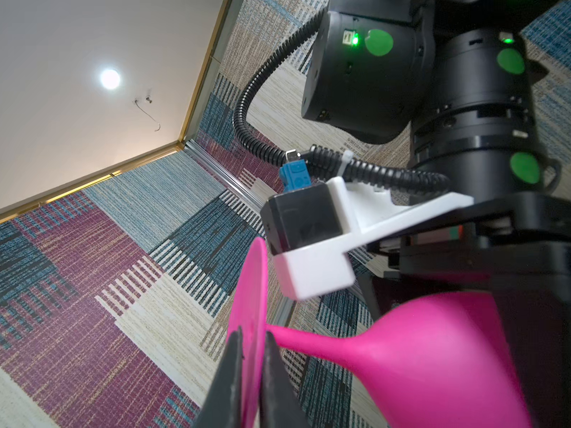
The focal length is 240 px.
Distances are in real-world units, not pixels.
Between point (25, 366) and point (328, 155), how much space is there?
0.516 metres

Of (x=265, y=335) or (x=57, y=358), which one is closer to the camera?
(x=265, y=335)

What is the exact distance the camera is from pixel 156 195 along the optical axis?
0.641m

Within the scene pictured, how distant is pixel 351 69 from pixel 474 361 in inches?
5.30

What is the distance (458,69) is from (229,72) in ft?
2.285

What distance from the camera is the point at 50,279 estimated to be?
0.385 meters

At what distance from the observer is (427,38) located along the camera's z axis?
141mm

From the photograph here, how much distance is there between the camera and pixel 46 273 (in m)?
0.385

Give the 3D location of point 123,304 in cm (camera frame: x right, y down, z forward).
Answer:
(-32.5, 16.9, 44.2)

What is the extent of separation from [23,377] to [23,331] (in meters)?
0.064

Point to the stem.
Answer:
(312, 342)

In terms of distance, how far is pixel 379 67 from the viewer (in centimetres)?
13.7

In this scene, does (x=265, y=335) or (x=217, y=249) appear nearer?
(x=265, y=335)

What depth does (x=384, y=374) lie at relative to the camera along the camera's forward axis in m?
0.105

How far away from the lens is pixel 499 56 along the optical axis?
5.70 inches

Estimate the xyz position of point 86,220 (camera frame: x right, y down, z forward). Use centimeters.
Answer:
(-44.7, 1.5, 48.1)

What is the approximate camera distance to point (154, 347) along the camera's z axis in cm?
44.0
